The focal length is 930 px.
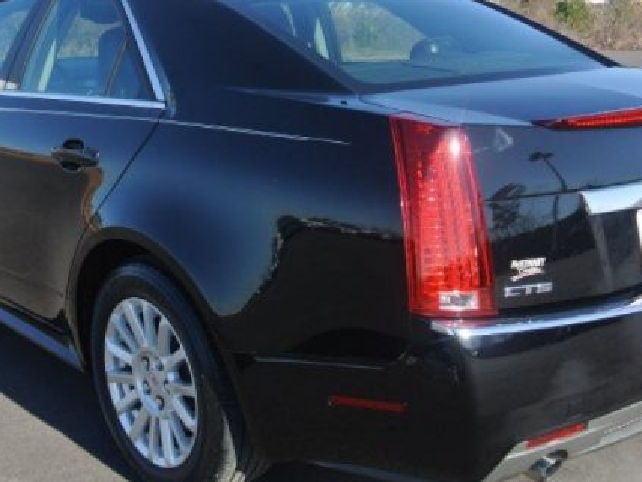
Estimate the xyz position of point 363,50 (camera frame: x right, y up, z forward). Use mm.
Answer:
(142, 647, 3165)

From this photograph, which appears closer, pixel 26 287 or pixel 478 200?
pixel 478 200

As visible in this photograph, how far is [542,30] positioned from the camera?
3.81 meters

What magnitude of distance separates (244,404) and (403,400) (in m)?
0.56

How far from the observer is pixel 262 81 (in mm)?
2817

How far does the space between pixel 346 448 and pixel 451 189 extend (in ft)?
2.55

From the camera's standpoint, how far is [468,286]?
2329mm

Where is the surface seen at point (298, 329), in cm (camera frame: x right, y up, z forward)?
(-6, -24, 255)

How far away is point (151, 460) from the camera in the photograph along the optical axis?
315 centimetres

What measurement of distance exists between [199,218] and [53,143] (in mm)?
944

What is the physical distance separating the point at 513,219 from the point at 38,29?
2362 mm

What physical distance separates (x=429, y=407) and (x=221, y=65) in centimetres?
129

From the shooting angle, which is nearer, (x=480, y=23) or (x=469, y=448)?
(x=469, y=448)

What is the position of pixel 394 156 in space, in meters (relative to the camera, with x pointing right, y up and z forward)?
(0.18, 0.21, 2.35)

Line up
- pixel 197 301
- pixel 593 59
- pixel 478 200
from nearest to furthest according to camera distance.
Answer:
pixel 478 200, pixel 197 301, pixel 593 59

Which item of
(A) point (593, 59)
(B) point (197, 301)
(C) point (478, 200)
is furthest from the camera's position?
(A) point (593, 59)

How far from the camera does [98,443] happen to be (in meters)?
3.53

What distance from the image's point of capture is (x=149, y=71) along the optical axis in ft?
10.4

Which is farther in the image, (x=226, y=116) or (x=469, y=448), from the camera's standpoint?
(x=226, y=116)

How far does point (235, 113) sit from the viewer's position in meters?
2.78

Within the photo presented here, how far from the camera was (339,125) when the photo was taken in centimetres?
248

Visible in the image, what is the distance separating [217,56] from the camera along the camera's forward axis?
299cm

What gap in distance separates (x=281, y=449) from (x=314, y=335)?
417mm
